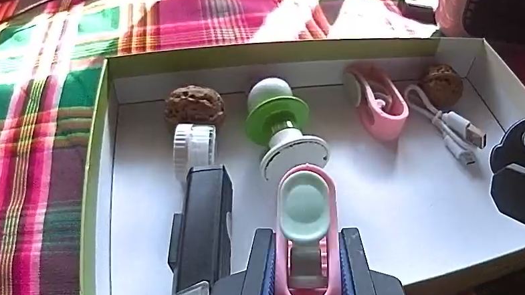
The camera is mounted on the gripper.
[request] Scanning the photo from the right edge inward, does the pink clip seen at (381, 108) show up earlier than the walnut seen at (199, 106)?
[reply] yes
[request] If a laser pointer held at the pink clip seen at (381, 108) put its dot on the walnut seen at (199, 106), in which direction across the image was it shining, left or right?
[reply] left
